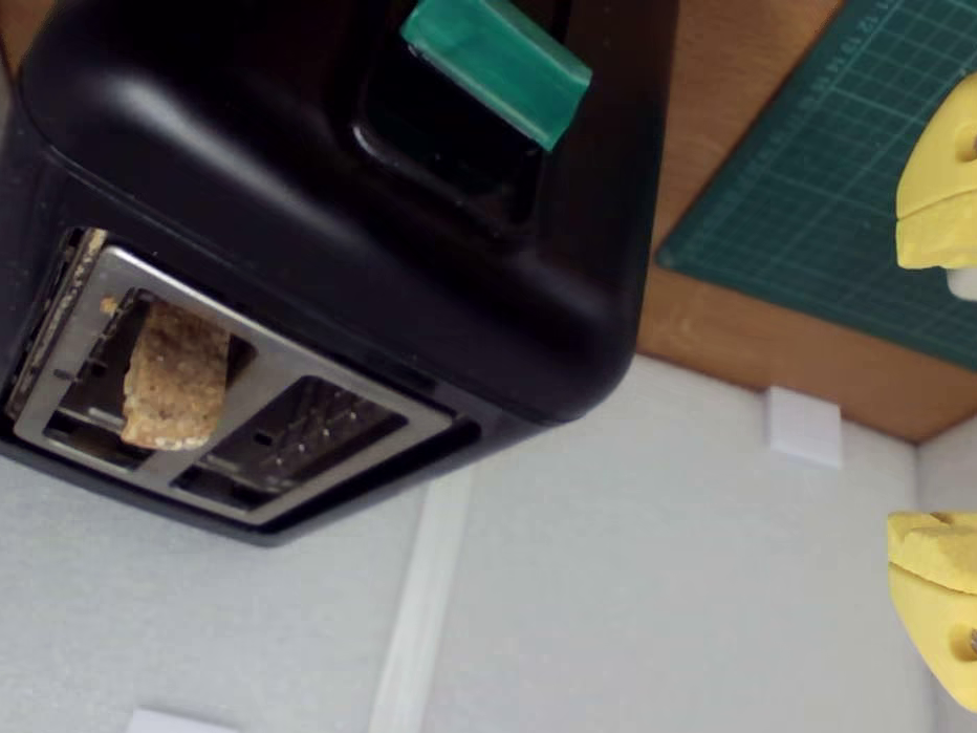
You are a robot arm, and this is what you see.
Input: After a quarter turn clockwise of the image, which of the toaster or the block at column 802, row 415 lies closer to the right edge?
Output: the toaster
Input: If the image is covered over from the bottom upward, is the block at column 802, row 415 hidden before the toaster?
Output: yes
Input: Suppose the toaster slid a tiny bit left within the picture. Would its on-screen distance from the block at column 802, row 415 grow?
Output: yes
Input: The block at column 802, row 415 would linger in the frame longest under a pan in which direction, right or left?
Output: right
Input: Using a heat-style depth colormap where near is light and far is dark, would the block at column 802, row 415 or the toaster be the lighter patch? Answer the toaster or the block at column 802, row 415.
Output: the toaster
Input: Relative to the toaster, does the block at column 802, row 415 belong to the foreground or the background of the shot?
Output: the background
